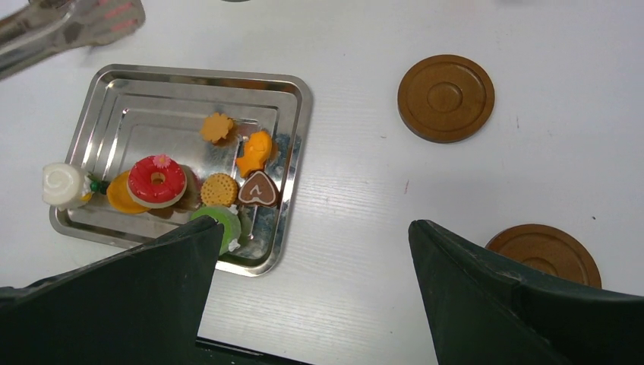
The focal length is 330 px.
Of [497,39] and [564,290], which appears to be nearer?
[564,290]

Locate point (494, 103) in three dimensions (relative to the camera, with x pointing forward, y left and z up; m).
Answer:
(0.372, -0.201, 0.089)

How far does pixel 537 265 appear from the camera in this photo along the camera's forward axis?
0.333 meters

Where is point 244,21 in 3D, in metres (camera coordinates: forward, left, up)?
(0.475, 0.109, 0.232)

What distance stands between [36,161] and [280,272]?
424 mm

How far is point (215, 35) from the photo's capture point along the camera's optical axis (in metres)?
0.480

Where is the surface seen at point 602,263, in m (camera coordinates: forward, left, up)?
(0.330, -0.288, -0.084)

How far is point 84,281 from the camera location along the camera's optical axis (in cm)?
7.1

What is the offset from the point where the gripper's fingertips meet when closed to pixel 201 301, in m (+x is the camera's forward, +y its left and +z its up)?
(-0.022, 0.044, -0.029)

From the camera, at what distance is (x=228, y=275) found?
402 millimetres

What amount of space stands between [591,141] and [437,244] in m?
0.356

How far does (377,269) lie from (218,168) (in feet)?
0.781

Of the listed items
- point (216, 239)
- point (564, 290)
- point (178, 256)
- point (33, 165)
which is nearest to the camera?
point (564, 290)

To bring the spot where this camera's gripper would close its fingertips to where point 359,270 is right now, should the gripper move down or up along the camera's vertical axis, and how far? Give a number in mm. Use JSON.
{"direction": "down", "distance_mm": 84}

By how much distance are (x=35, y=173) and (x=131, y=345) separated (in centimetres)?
56.6

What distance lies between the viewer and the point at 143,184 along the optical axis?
39.6 centimetres

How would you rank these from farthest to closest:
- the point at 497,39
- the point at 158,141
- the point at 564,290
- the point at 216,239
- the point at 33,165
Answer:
the point at 33,165 → the point at 158,141 → the point at 497,39 → the point at 216,239 → the point at 564,290

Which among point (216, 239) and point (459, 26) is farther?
point (459, 26)

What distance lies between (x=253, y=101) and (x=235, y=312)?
10.60 inches

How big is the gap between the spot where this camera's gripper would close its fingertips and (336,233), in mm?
243

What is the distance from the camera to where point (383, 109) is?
40.7 centimetres

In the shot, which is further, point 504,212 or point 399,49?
point 399,49

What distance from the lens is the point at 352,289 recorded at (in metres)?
0.371

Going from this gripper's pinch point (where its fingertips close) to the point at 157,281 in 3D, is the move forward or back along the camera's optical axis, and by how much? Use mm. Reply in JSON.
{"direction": "back", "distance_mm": 57}

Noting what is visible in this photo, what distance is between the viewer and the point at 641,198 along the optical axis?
0.335 m

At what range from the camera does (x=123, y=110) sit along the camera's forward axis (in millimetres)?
482

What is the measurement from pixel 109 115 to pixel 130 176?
0.155 m
